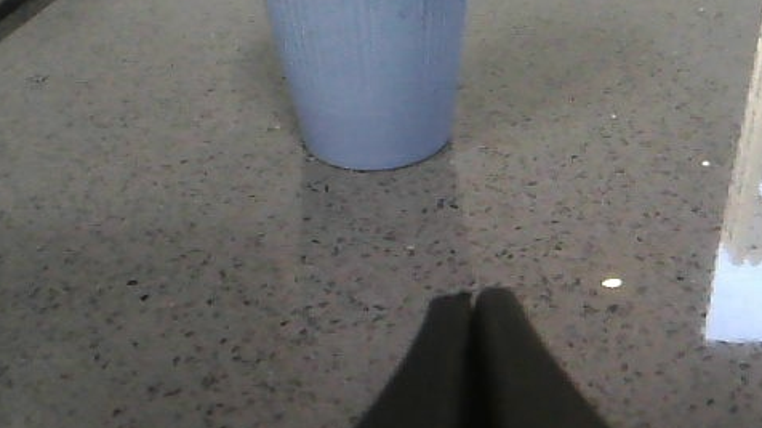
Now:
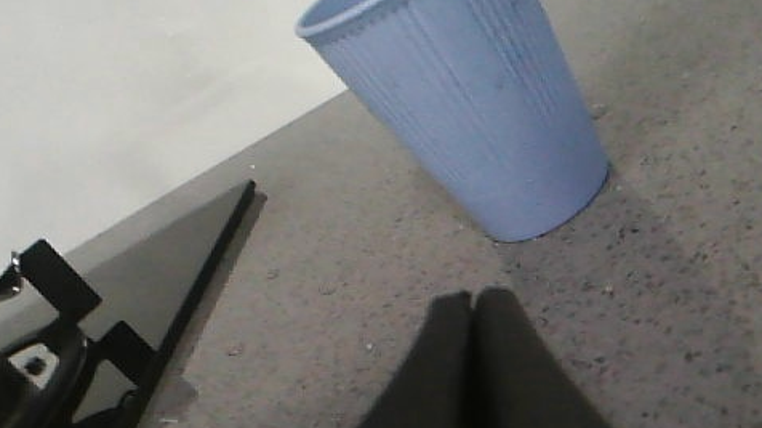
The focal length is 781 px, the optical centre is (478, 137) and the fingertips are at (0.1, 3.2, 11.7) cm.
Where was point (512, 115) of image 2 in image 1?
[399, 48]
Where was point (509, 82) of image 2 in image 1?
[413, 17]
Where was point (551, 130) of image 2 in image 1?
[423, 80]
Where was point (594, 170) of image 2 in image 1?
[438, 136]
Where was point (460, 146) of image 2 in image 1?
[333, 50]
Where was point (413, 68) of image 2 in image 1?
out of view
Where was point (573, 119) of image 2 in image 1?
[446, 80]
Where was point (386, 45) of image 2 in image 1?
out of view
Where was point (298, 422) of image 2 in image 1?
[18, 239]
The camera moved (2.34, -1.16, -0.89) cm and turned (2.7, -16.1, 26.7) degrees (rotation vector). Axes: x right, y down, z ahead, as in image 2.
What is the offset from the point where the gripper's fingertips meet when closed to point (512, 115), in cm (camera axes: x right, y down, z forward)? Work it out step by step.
Match in image 1: (399, 48)
Lens distortion: small
Without the rotation = (399, 48) rotated by (-2.7, 16.1, -26.7) degrees = (589, 78)
Parallax in x = 589 − 512 = 77 px
Pixels from centre = 589 − 478 = 111 px
Depth = (focal length × move right − pixels from centre × move ahead) / parallax = (781 × 2.34 − 111 × (-0.89)) / 77 = (1827.54 − (-98.79)) / 77 = 1926.33 / 77 = 25.0 cm
Right of the camera = (x − centre x) × depth / focal length = (512 − 478) × 25.0 / 781 = 1.1 cm
Down from the camera = (y − centre y) × depth / focal length = (115 − 137) × 25.0 / 781 = -0.7 cm
Offset = (right, down, depth) − fingertips = (1.1, -0.7, 25.0) − (0.1, 3.2, 11.7) = (1.0, -3.9, 13.3) cm
If I closed now, would that point be between the fingertips? no
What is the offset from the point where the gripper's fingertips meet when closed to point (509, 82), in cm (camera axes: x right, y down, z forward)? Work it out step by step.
Match in image 1: (413, 17)
Lens distortion: small
Without the rotation = (413, 17) rotated by (-2.7, 16.1, -26.7) degrees = (587, 44)
Parallax in x = 587 − 509 = 78 px
Pixels from centre = 587 − 478 = 109 px
Depth = (focal length × move right − pixels from centre × move ahead) / parallax = (781 × 2.34 − 109 × (-0.89)) / 78 = (1827.54 − (-97.01)) / 78 = 1924.55 / 78 = 24.7 cm
Right of the camera = (x − centre x) × depth / focal length = (509 − 478) × 24.7 / 781 = 1.0 cm
Down from the camera = (y − centre y) × depth / focal length = (82 − 137) × 24.7 / 781 = -1.7 cm
Offset = (right, down, depth) − fingertips = (1.0, -1.7, 24.7) − (0.1, 3.2, 11.7) = (0.9, -4.9, 13.0) cm
If I closed now, would that point be between the fingertips? no
